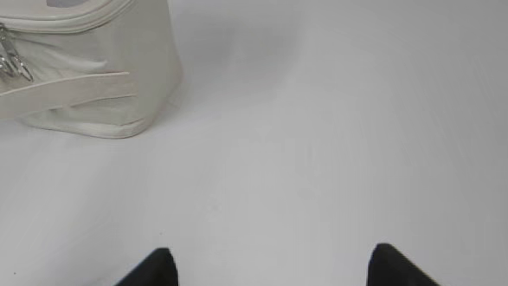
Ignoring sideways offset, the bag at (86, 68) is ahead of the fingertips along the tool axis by 0.280 m.
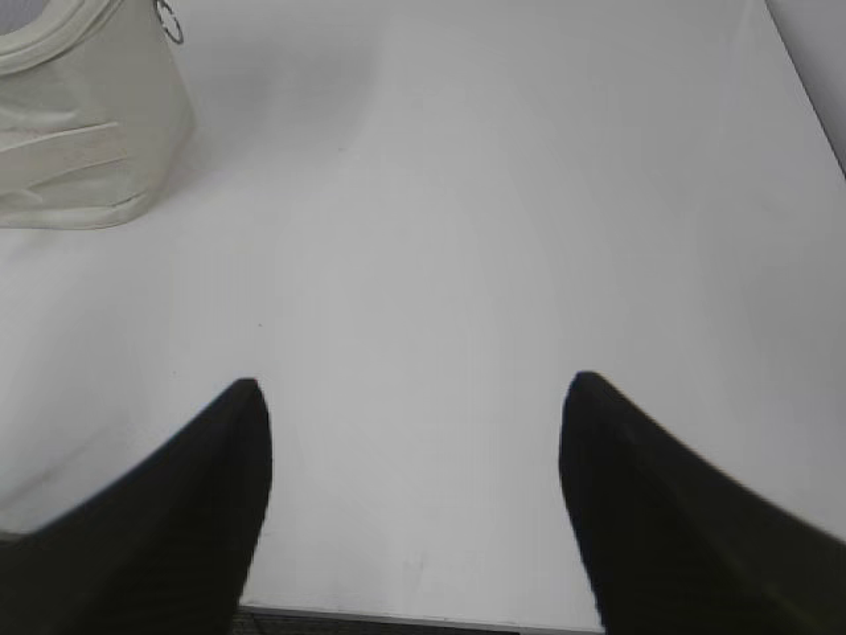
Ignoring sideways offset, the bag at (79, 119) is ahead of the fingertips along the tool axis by 0.267 m.
